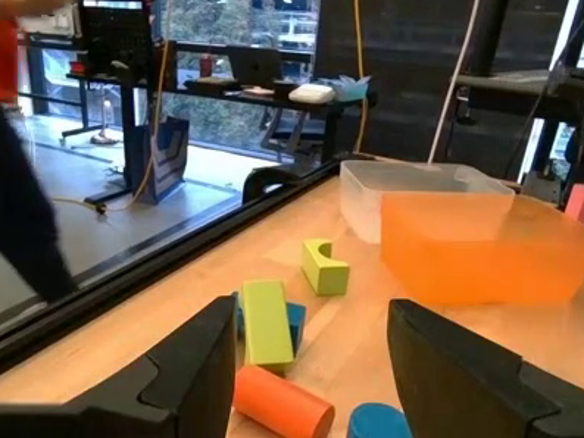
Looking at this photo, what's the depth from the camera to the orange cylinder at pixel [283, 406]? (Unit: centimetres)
27.5 centimetres.
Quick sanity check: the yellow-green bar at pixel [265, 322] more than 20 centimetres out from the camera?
Yes.
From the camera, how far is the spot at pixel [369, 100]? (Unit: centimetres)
236.3 centimetres.
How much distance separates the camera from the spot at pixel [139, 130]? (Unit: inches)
114.5 inches.
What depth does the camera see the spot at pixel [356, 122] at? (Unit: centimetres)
248.7 centimetres.
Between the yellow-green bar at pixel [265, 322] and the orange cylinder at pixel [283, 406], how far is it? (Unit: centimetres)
6.4 centimetres.
